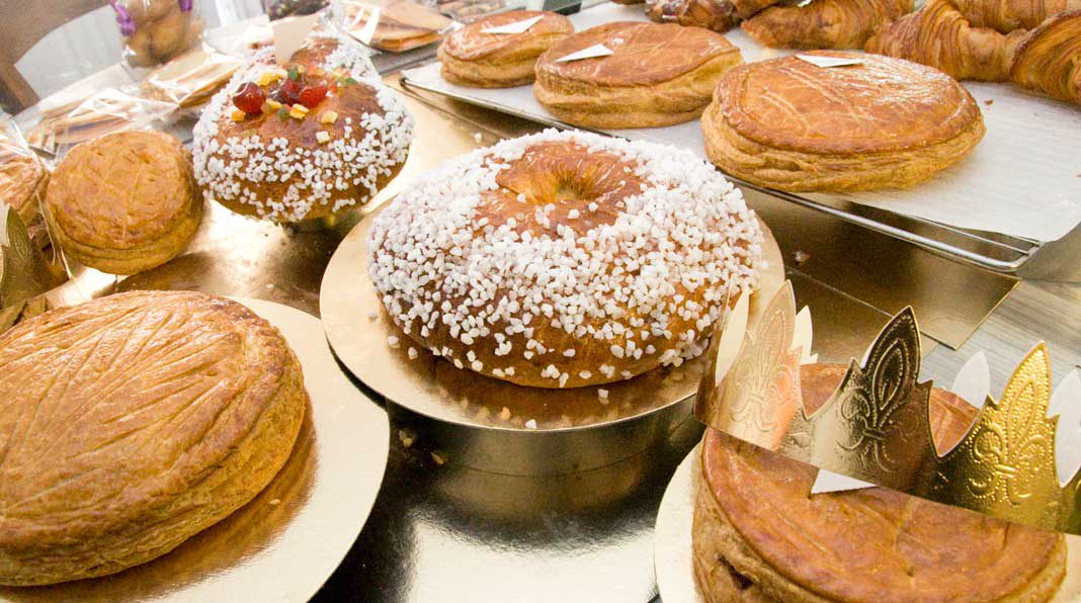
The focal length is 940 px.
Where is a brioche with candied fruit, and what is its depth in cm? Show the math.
Pixel: (302, 133)
Endpoints: (195, 170), (399, 100)
Size in pixels = sqrt((399 - 195)^2 + (170 - 100)^2) = 216 px
Actual size: about 17.2 cm
Distance from the camera = focal length * actual size / size in pixels = 940 * 17.2 / 216 = 74.9 cm
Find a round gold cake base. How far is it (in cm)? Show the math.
Pixel: (501, 397)
Endpoints: (332, 345), (682, 419)
Size in pixels = sqrt((682 - 332)^2 + (419 - 345)^2) = 358 px
Actual size: about 23.0 cm
Distance from the camera = focal length * actual size / size in pixels = 940 * 23.0 / 358 = 60.4 cm
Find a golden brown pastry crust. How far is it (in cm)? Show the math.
Pixel: (838, 124)
Endpoints: (701, 124), (983, 122)
Size in pixels = sqrt((983 - 701)^2 + (124 - 122)^2) = 282 px
Actual size: about 22.6 cm
Distance from the camera = focal length * actual size / size in pixels = 940 * 22.6 / 282 = 75.3 cm
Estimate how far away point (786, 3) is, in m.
1.00
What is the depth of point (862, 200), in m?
0.73
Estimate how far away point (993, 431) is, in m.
0.39
